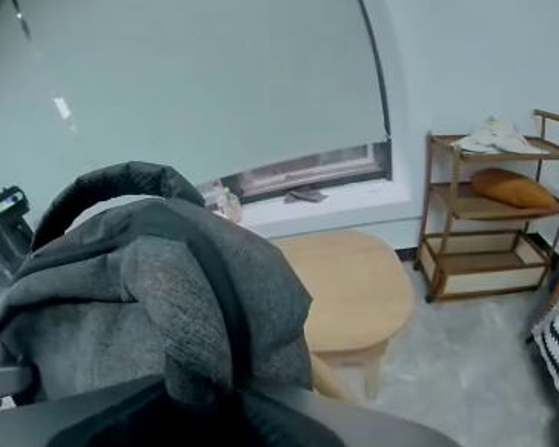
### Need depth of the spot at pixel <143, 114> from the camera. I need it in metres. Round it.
1.35

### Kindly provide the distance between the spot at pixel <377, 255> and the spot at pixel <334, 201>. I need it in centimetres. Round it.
59

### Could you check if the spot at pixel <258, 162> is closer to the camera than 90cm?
Nope

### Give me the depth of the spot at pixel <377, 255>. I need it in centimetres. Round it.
90

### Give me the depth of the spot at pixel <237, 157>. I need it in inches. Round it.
59

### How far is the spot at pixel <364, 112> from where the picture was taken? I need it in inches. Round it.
54

